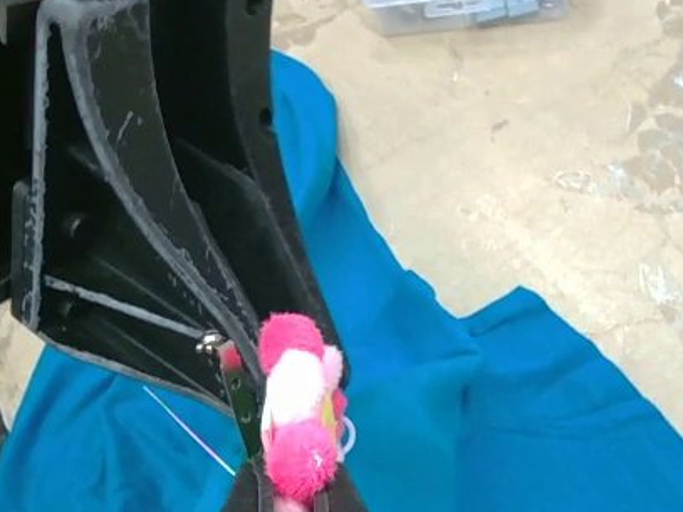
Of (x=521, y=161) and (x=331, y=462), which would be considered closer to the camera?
(x=331, y=462)

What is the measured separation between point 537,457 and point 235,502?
0.27m

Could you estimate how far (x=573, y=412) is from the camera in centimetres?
36.2

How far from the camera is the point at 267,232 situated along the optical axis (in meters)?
0.20

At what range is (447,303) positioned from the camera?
41.6 centimetres

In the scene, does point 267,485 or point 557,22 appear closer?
point 267,485

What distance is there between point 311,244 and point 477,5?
192 millimetres

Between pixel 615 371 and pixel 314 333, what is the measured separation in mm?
263

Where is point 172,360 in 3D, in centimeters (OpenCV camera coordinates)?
(-4.7, 2.9, 19.9)

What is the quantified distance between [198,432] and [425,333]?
143mm

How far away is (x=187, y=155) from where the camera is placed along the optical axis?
0.20 m

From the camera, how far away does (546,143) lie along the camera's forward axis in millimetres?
448

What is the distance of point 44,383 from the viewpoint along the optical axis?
46.3 centimetres

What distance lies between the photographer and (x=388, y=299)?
1.385ft

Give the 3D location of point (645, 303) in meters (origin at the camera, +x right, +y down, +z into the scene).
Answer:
(0.156, 0.025, 0.382)

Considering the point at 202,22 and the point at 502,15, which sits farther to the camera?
the point at 502,15

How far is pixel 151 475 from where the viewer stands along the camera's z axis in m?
0.41

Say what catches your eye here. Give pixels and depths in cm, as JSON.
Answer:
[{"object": "brooch", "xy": [299, 435], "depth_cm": 12.6}]
